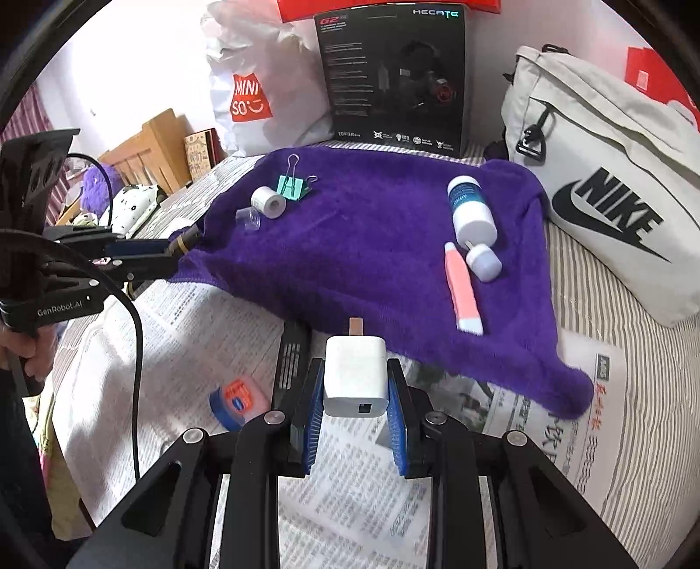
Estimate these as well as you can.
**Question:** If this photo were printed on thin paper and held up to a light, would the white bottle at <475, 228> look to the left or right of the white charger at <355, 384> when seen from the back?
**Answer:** left

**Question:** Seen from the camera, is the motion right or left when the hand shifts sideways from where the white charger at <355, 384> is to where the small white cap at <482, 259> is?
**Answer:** right

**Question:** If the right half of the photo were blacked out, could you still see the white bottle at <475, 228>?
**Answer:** no

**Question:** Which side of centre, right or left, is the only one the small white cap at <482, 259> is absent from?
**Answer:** left

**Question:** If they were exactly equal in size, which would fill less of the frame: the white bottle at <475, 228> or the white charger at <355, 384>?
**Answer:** the white bottle

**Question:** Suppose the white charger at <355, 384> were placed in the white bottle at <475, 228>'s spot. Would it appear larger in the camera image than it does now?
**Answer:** no

